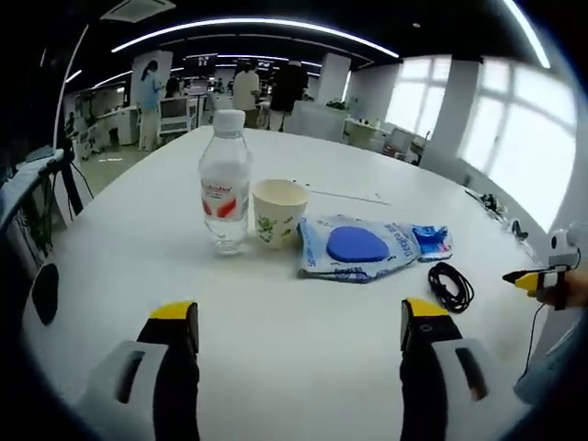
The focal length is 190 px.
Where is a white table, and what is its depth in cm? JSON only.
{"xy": [277, 367], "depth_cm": 14.3}
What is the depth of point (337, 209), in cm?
39.9
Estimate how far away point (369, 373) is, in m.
0.145
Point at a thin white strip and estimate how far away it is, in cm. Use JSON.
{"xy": [344, 196], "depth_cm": 45.1}
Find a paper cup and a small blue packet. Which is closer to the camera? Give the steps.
Paper cup: at (277, 213), depth ~ 22.7 cm
Small blue packet: at (429, 241), depth ~ 34.4 cm
Depths: 22.7 < 34.4
Closer: paper cup
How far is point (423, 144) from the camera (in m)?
2.594
